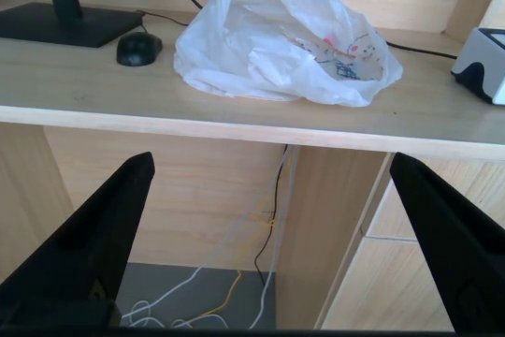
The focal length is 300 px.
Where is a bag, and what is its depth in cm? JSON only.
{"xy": [284, 50], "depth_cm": 27.9}
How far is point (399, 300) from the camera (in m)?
0.464
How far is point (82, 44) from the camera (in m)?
0.450
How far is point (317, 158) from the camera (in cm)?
62.7
